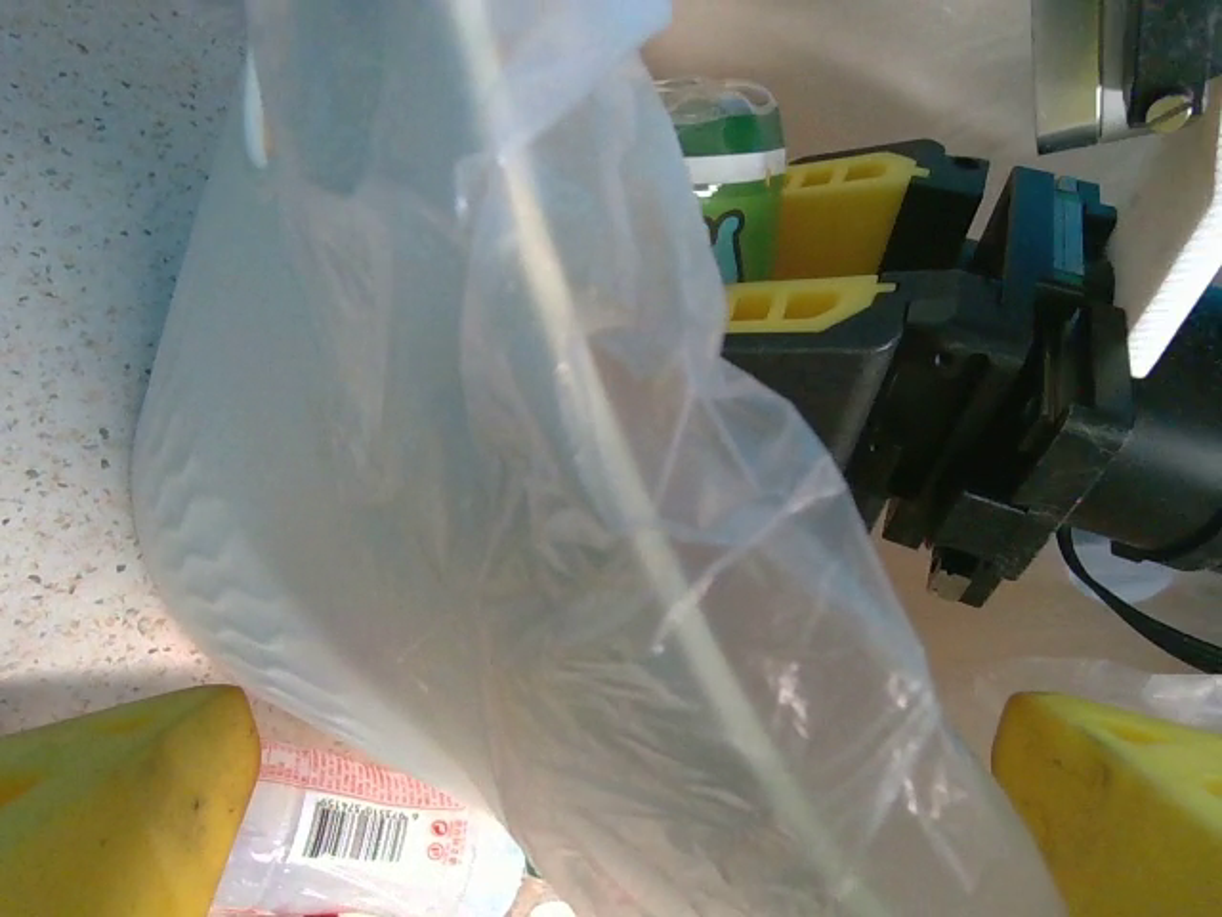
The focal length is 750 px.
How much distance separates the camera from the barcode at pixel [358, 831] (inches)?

Maybe 10.2 inches.

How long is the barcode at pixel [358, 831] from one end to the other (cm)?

I'd guess 3.5 centimeters.

